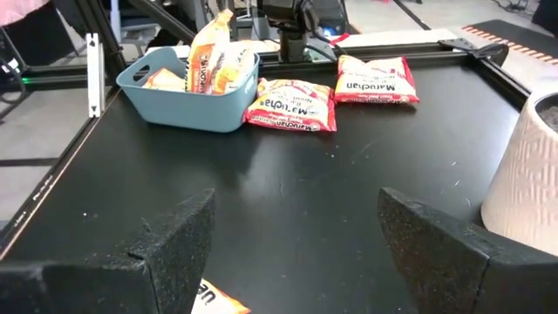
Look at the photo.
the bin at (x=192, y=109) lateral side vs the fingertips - Left.
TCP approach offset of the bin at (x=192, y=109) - 12.3 in.
